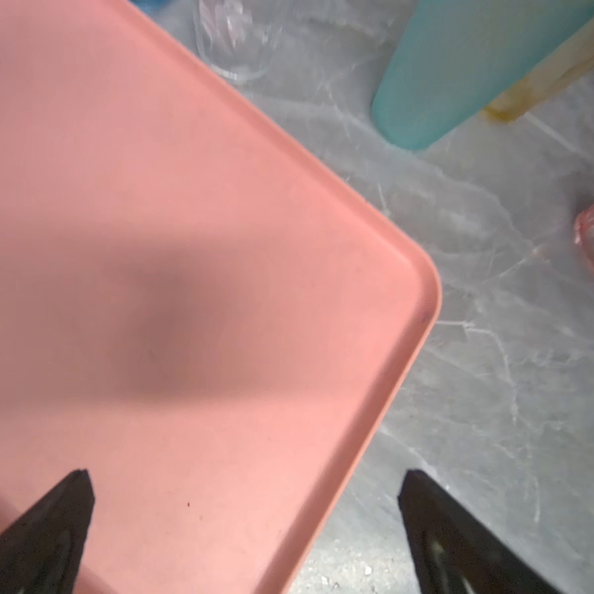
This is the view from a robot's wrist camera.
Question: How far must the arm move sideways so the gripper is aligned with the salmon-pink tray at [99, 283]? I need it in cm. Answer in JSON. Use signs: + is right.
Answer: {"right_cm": -9.4}

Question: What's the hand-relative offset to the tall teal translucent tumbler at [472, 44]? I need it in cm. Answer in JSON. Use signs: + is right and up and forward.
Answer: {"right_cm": 11.6, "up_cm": 12.1, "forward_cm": 15.1}

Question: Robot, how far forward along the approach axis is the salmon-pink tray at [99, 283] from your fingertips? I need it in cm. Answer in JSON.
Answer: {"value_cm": 12.3}

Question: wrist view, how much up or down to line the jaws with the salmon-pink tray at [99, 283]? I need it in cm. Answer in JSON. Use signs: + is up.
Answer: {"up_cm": 0.4}

